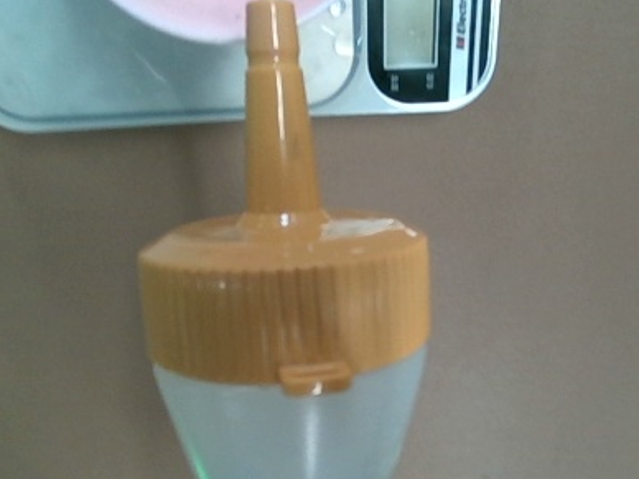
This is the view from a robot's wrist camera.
Which is farther out, the surface at (130, 201) or the surface at (83, 122)?
Answer: the surface at (130, 201)
At what distance from the camera does the surface at (466, 302) appear?
Answer: about 32.4 cm
How far is the surface at (598, 371) from me, looking through this camera?
Answer: about 34.5 cm
